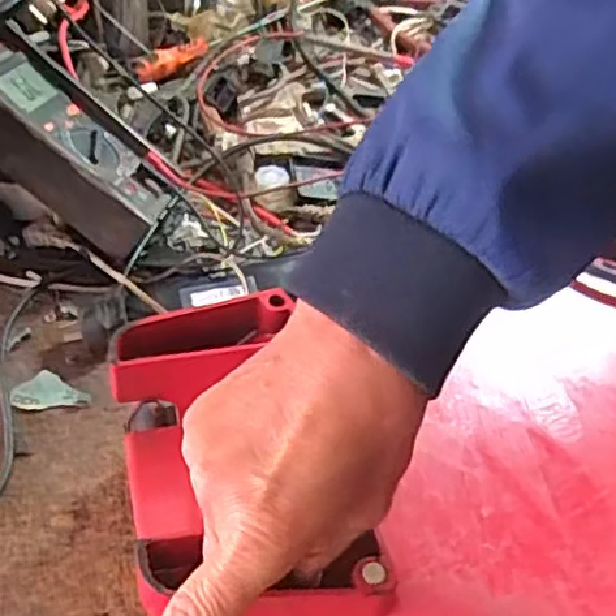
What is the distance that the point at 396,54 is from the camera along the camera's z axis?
0.840 metres

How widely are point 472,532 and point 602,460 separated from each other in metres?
0.084

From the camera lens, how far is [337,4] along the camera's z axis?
3.016 ft

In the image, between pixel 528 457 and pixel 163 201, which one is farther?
pixel 163 201

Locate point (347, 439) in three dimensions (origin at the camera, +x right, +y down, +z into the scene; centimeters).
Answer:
(1.3, 4.7, 27.0)

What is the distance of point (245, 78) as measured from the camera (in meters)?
0.810

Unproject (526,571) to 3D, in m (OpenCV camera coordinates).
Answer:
(0.094, 0.117, 0.343)

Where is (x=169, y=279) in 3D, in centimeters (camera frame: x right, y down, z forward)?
(-11.1, -2.1, 60.9)

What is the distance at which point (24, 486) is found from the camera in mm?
462

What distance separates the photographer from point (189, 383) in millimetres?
411

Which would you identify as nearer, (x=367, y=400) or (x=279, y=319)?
(x=367, y=400)

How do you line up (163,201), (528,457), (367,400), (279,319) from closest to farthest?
(367,400)
(528,457)
(279,319)
(163,201)

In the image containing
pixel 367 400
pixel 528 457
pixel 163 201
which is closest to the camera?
pixel 367 400

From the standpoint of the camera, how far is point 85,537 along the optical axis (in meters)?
0.441

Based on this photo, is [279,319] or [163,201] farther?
[163,201]

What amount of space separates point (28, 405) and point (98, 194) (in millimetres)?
169

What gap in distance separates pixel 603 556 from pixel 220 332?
0.734 ft

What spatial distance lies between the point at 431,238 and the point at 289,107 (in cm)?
54.1

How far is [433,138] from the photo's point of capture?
279 mm

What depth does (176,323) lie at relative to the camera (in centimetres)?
42.8

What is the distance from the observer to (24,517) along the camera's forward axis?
0.446 meters

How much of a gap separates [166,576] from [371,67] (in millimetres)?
635

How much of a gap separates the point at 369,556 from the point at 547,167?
0.168 m
